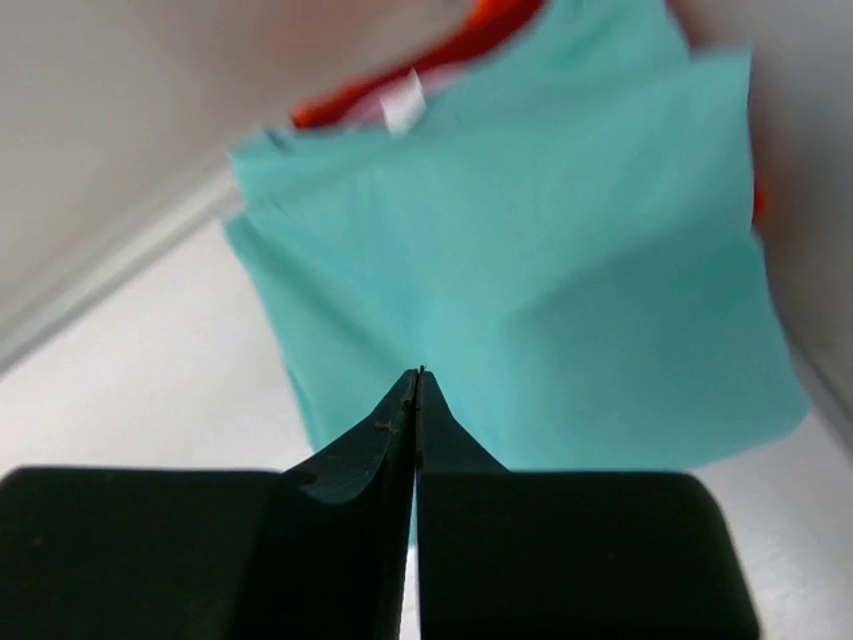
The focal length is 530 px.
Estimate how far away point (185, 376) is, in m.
0.357
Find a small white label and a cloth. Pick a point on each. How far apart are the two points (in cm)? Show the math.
Small white label: at (404, 103), depth ≈ 23.2 cm
Cloth: at (549, 247), depth ≈ 22.2 cm
Difference across the image ≈ 9.0 cm
Depth difference = 23.2 - 22.2 = 1.0 cm
Straight-line distance = √(difference across the image² + depth difference²) = √(9.0² + 1.0²) = 9.1 cm
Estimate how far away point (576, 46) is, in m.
0.218
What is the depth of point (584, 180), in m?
0.214
